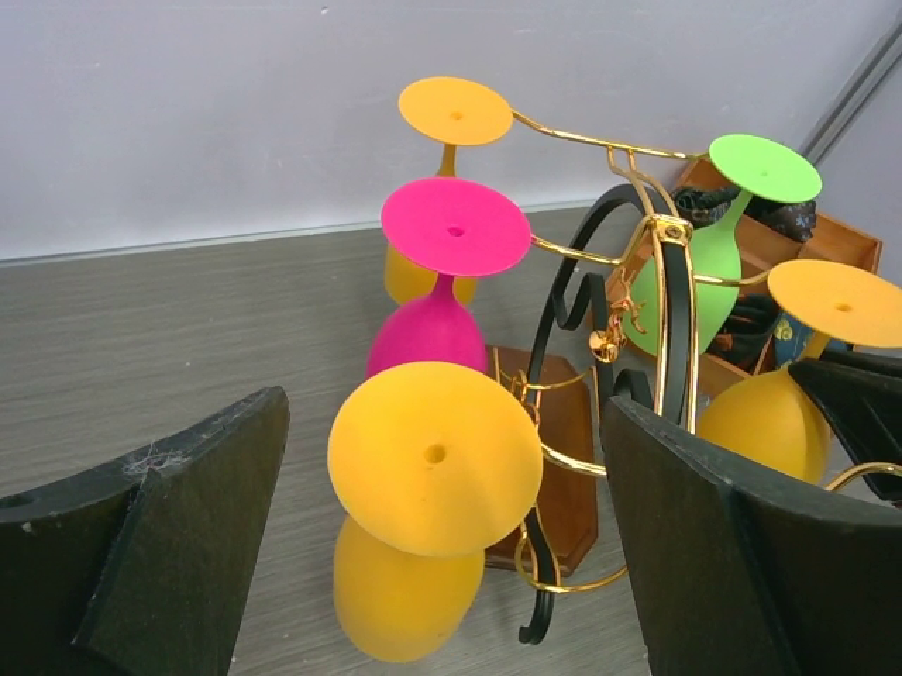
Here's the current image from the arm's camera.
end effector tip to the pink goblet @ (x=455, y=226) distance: 15cm
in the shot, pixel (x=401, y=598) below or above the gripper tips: below
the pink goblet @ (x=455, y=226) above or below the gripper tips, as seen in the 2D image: above
